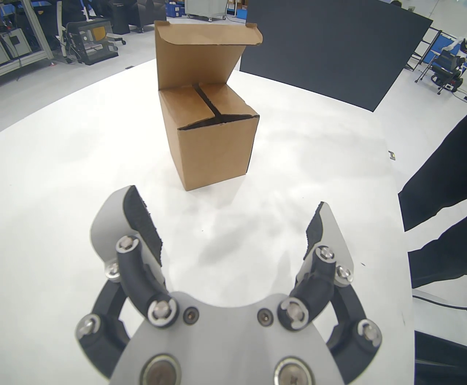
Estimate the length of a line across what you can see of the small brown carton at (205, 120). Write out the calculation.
Physical span: about 14.9 cm
Endpoints: (204, 186), (208, 24)
Apparent span = sqrt((208 - 204)^2 + (186 - 24)^2) = 162 px
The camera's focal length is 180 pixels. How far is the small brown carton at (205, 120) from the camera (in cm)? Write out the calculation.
Depth = focal length * physical span / apparent span = 180 * 14.9 / 162 = 16.6 cm
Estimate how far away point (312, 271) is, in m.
0.07
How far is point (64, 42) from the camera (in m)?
2.01
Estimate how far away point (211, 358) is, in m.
0.05
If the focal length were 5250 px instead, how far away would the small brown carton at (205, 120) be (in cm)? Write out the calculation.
Depth = focal length * physical span / apparent span = 5250 * 14.9 / 162 = 482.9 cm
